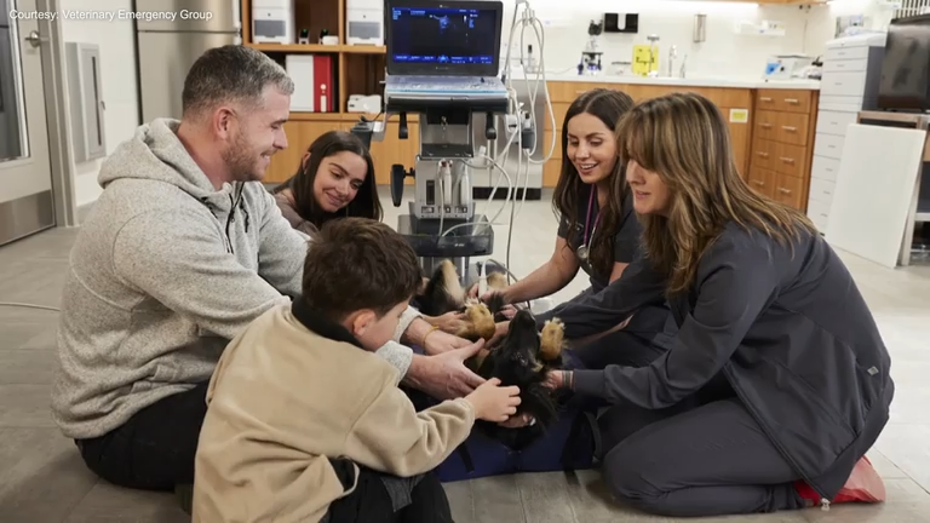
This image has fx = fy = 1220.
distance from camera to the boy in tan jacket? A rough figure will do.
Answer: 2.2 m
Which of the metal stand and the man in gray hoodie is at the greater distance from the camera?
Answer: the metal stand
Let me know the depth of pixel (801, 287). A rough figure will do.
Answer: 2.6 m
The woman in navy scrubs at (735, 340) closer than 6 m to the lens? Reply YES or NO.
Answer: YES
